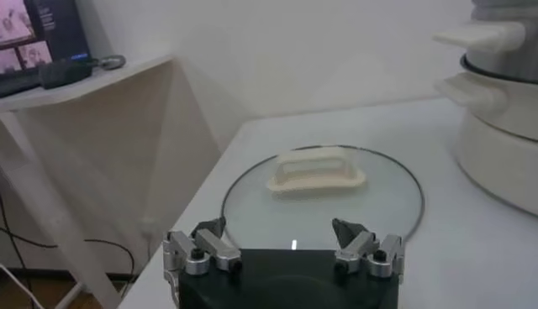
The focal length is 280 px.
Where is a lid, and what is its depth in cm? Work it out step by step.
Pixel: (273, 220)
Opposite edges: (224, 214), (419, 186)
Size in the image = √((419 - 224)² + (214 - 186)²) = 197 px
Real size ≈ 28.1 cm
Depth = focal length · real size / size in the image = 280 · 28.1 / 197 = 39.9 cm
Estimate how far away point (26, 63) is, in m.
0.754
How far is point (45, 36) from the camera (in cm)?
71.5
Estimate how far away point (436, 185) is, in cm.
37.3
